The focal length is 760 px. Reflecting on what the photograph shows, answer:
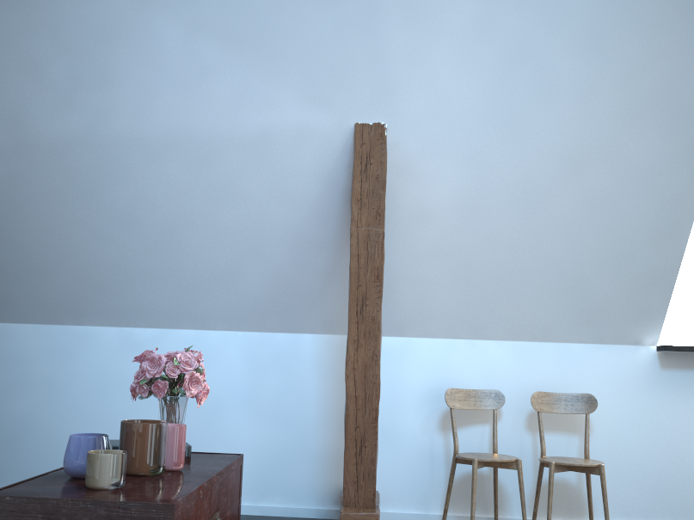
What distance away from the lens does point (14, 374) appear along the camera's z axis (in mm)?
4090

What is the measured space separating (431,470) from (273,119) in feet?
6.44

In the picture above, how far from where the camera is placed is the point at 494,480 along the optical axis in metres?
3.86

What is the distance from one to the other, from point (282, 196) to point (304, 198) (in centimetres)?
11

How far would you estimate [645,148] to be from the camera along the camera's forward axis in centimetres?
343

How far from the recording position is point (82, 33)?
10.6 feet

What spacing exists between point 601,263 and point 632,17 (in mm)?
1189

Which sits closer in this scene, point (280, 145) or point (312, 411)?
point (280, 145)

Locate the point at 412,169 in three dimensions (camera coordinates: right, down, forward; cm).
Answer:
(30, -42, 353)

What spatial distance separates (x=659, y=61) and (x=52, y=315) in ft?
10.6

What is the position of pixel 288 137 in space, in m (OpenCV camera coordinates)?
(-0.27, -0.56, 3.47)

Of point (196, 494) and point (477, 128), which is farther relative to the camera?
point (477, 128)

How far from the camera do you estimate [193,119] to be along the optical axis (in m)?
3.43

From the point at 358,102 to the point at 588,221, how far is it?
4.06 ft

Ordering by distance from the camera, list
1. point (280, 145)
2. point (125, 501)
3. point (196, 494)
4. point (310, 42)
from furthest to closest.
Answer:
point (280, 145) → point (310, 42) → point (196, 494) → point (125, 501)

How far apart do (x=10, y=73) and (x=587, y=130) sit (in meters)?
2.57

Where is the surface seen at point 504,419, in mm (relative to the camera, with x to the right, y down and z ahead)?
(818, 833, 3997)

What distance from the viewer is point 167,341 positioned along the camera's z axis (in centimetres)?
409

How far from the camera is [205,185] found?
362 centimetres

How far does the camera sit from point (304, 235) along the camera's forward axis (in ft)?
12.3

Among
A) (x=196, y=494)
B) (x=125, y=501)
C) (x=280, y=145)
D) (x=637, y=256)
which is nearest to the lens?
(x=125, y=501)

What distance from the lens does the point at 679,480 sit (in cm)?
394
